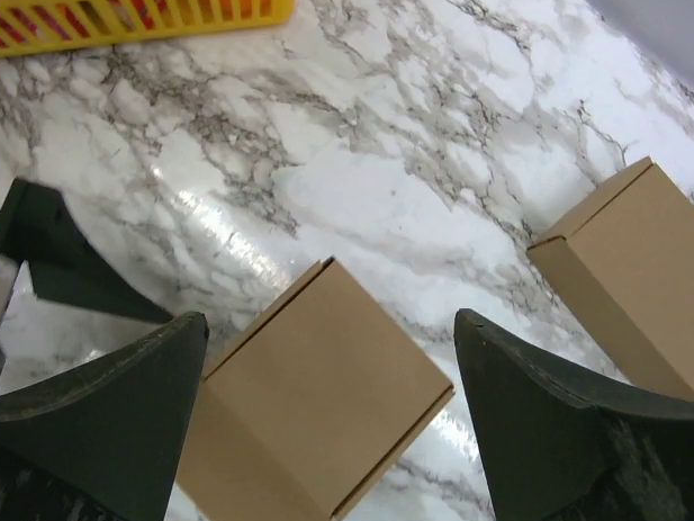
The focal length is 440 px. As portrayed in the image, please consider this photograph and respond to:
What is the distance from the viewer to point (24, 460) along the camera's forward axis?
65mm

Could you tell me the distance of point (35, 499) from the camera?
6.8 cm

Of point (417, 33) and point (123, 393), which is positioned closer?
point (123, 393)

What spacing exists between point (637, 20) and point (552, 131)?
5.02 inches

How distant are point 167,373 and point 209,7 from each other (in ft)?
0.975

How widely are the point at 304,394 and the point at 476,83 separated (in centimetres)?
28.1

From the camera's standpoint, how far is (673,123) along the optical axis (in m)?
0.371

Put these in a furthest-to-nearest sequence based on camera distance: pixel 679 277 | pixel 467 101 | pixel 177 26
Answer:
pixel 467 101 > pixel 177 26 > pixel 679 277

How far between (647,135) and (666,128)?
19 millimetres

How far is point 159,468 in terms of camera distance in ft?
0.363

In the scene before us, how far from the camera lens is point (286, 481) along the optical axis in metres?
0.245

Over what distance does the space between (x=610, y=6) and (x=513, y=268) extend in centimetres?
25.2

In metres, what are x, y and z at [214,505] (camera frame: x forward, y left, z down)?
(0.244, 0.074, 0.137)

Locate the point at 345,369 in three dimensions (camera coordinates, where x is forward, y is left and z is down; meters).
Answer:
(0.258, 0.001, 0.064)

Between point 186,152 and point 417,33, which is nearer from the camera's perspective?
point 186,152

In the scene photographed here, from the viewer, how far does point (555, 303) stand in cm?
33.7

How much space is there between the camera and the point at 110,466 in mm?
88

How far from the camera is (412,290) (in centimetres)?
33.1

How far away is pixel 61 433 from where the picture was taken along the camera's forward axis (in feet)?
0.242

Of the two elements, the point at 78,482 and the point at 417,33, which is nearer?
the point at 78,482

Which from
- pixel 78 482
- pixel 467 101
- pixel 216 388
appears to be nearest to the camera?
pixel 78 482

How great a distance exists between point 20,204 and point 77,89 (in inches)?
8.05

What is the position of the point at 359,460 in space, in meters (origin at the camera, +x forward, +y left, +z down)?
(0.249, -0.007, 0.114)
